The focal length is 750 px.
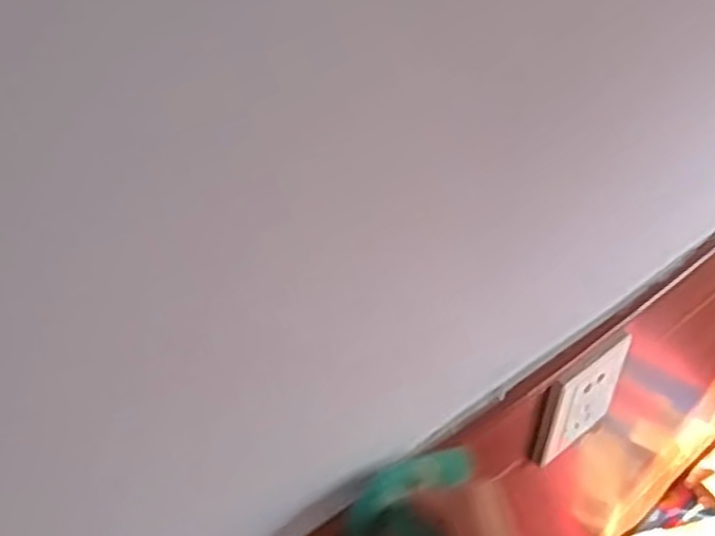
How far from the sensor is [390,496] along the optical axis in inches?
14.88

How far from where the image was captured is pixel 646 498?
97.5 cm

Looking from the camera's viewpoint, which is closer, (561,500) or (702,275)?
(561,500)

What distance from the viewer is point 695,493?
103.1 centimetres

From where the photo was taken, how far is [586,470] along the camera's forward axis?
1.038 meters

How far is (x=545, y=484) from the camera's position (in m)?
1.007

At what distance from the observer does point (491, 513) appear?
1.217 ft

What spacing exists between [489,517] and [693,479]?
2.648ft

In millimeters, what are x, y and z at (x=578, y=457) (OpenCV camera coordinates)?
(308, 264, 1044)

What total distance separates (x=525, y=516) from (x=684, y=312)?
1.496 ft

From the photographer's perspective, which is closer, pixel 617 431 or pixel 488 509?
pixel 488 509

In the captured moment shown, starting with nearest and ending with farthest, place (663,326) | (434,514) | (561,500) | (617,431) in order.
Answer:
(434,514), (561,500), (617,431), (663,326)

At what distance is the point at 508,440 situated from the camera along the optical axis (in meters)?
0.539

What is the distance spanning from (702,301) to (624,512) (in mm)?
366

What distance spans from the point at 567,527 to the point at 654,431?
226 mm

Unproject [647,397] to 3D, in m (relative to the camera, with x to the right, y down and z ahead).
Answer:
(0.463, 0.206, 1.193)

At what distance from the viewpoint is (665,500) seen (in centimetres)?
102.8

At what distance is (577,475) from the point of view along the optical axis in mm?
1029

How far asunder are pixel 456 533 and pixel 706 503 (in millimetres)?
801

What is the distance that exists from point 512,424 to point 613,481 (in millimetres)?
579

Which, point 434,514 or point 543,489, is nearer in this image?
point 434,514

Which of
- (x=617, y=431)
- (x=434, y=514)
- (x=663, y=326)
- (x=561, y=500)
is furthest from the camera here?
(x=663, y=326)

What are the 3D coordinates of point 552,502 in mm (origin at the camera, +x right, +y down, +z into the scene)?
(259, 311, 994)
